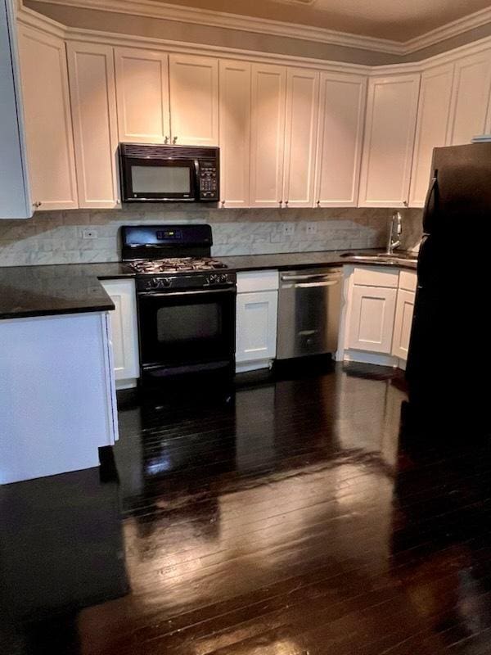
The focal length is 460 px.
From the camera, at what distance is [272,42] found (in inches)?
149

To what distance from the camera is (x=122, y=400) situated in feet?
11.0

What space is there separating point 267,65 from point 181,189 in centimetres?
117

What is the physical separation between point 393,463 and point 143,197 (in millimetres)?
2449

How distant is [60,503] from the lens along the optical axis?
7.32ft

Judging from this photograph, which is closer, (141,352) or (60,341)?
(60,341)

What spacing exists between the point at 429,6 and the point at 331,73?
2.63ft

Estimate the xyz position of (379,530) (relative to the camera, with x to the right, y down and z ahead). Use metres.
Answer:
(0.60, 0.91, 2.09)

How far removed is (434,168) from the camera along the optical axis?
326cm

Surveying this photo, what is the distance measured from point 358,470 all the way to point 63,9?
3541 millimetres

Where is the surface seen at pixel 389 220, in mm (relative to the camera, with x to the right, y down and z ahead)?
(1447, -1070, 4637)

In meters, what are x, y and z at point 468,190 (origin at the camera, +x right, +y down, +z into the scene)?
(1.44, -0.88, 2.98)

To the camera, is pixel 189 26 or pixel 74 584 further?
pixel 189 26

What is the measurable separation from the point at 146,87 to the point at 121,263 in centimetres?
126

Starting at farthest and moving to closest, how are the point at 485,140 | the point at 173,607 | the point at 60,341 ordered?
the point at 485,140
the point at 60,341
the point at 173,607

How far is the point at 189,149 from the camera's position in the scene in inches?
134

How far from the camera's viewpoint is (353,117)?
155 inches

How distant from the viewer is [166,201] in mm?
3449

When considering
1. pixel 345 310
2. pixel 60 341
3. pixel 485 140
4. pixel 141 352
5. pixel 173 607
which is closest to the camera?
pixel 173 607

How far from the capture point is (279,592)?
1.74 meters

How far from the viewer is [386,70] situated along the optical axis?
385cm

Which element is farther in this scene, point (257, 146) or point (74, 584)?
point (257, 146)

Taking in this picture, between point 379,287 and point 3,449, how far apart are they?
2996mm
